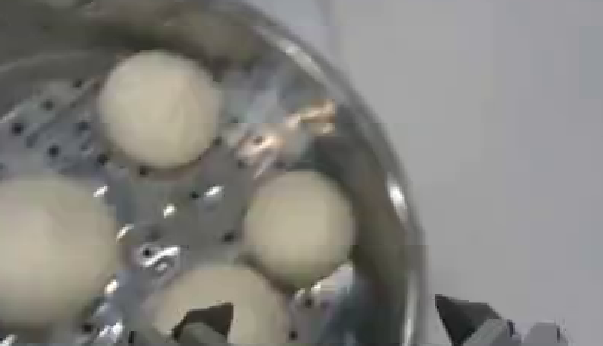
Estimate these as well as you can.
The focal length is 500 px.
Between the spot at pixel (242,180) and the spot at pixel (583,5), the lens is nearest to the spot at pixel (242,180).
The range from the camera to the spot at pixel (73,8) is 29.1 centimetres.
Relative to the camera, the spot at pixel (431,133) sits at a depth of 53.9 centimetres.
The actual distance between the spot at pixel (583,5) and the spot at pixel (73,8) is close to 37.4 centimetres.
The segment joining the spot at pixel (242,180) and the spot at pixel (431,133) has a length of 27.3 centimetres.
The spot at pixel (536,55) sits 42.8 centimetres from the camera.
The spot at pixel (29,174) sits 28.3 centimetres from the camera.
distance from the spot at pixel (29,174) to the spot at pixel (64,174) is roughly 1.8 centimetres
